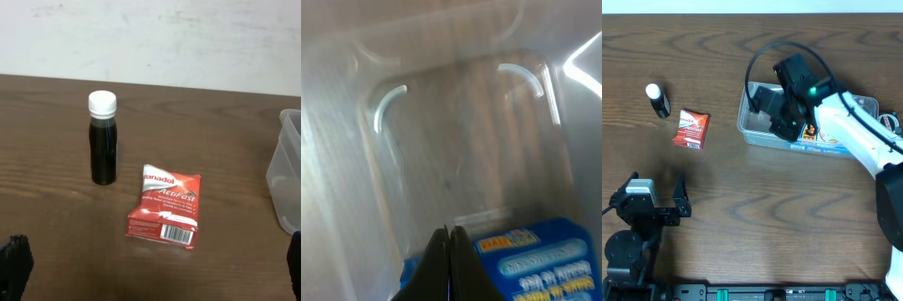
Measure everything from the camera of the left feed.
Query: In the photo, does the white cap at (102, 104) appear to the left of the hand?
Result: yes
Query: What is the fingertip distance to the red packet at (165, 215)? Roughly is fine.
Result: 17 cm
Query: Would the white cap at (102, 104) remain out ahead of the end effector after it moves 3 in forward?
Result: yes
